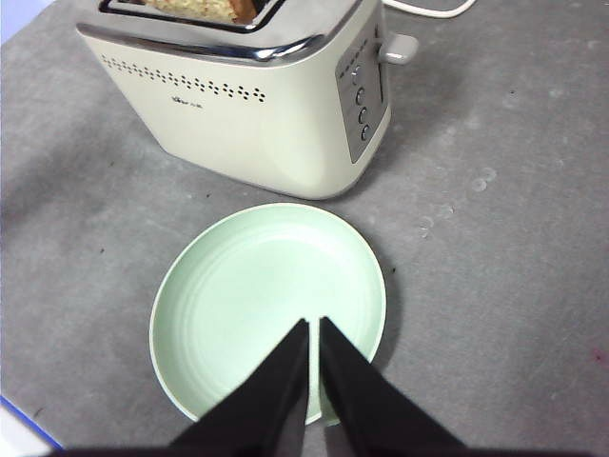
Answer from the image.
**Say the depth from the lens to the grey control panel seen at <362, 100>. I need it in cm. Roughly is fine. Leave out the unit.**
35

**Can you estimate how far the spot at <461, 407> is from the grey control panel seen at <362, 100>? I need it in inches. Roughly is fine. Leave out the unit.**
10

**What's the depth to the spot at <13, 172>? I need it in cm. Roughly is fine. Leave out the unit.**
54

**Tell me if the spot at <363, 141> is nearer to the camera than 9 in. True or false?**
False

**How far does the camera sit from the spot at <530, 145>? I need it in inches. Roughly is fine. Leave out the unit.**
16

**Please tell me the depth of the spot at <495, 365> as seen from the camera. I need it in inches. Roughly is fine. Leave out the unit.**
13

